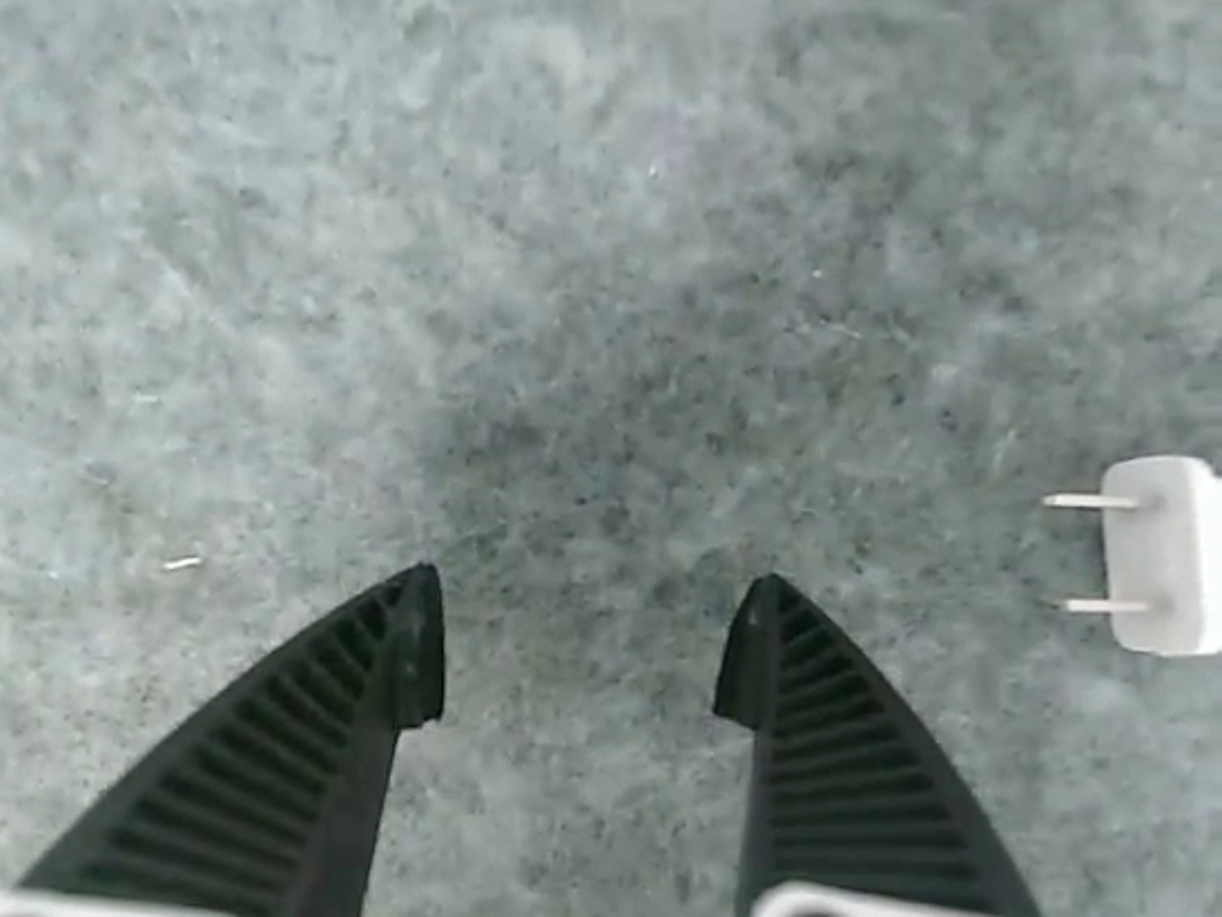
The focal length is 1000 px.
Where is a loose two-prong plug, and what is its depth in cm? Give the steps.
Position in the image: (1160, 556)
Opposite edges: (1132, 460), (1132, 650)
Apparent size = 650 - 460 = 190 px
Real size: about 2.5 cm
Depth = focal length * real size / apparent size = 1000 * 2.5 / 190 = 13.2 cm
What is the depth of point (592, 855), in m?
0.141
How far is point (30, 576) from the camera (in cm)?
13.7
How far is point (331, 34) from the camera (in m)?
0.131
